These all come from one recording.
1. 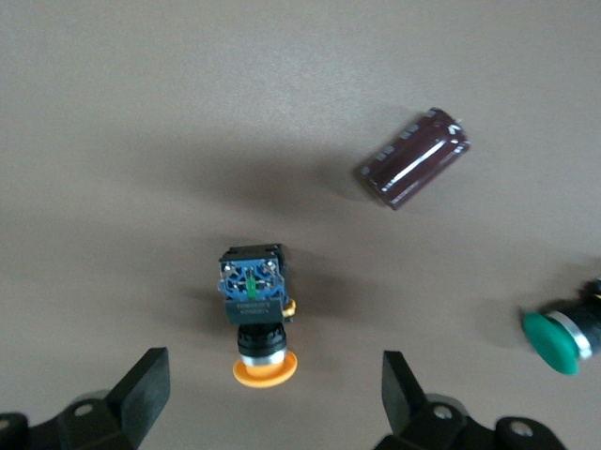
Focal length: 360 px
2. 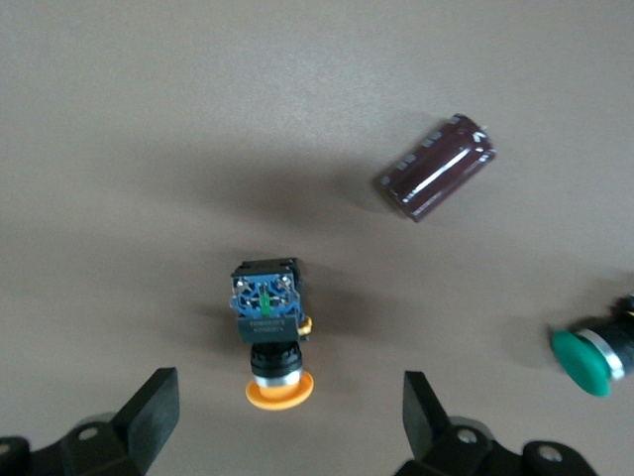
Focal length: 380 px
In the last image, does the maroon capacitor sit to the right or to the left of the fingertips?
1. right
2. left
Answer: 1. right
